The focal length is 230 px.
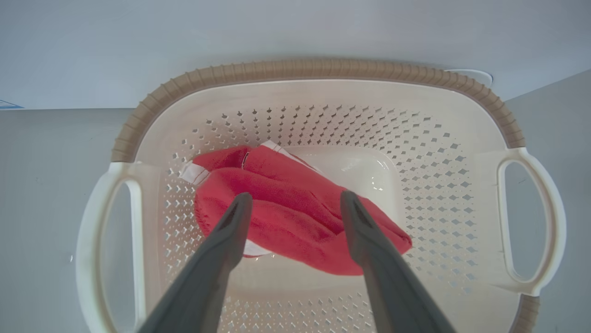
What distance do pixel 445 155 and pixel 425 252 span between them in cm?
9.1

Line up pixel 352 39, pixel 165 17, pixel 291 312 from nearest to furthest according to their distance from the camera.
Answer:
pixel 165 17 < pixel 352 39 < pixel 291 312

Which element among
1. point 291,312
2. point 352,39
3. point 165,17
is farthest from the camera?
point 291,312

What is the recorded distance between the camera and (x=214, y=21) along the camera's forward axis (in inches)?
5.32

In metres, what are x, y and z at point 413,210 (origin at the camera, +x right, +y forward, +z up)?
(0.115, 0.220, -0.031)

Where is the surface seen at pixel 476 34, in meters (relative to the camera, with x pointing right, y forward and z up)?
(0.132, 0.157, 0.106)

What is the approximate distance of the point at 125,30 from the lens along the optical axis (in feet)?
0.45

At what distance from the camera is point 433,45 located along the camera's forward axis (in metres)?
0.17

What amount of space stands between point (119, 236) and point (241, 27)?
0.682 ft

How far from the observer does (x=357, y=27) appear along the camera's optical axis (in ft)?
0.49

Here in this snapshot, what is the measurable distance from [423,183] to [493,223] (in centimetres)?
6.3

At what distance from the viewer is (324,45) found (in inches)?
6.50

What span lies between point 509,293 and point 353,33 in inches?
8.31

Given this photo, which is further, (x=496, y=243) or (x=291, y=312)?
(x=291, y=312)

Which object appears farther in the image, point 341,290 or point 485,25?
point 341,290

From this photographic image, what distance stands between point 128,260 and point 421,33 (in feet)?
1.03

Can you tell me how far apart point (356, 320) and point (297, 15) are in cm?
25.3

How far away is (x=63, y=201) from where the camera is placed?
9.47 inches

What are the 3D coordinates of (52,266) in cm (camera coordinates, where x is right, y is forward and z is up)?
(-27.4, 23.4, -9.8)

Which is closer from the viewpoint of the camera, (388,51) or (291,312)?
(388,51)

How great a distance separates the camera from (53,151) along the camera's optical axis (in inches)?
9.54

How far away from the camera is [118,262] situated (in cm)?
20.0

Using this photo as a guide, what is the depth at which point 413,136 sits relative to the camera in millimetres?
203
